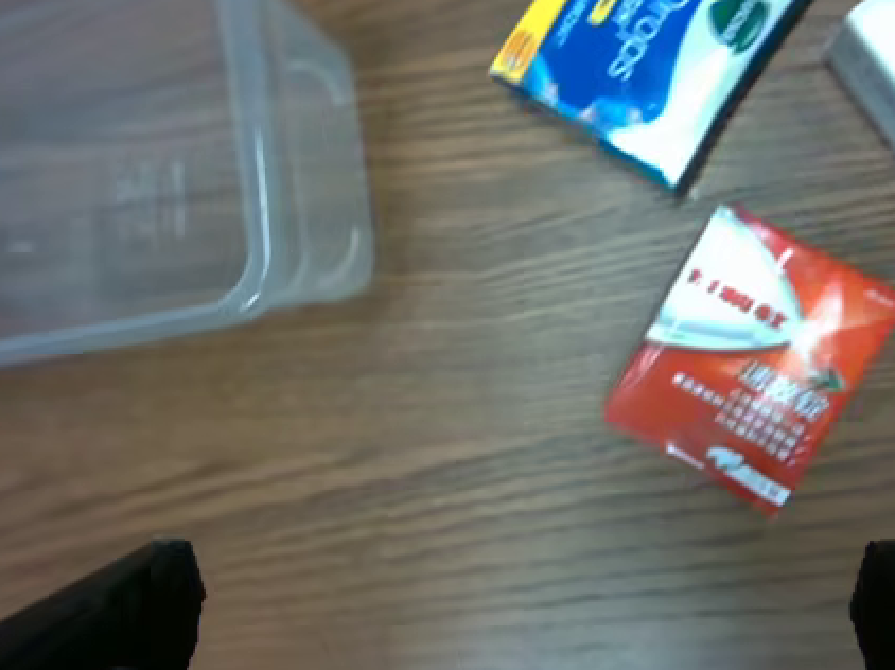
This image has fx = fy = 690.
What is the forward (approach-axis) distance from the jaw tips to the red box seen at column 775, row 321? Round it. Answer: 0.14 metres
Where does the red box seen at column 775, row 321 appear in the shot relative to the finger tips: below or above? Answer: above
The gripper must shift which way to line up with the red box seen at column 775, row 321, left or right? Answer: right
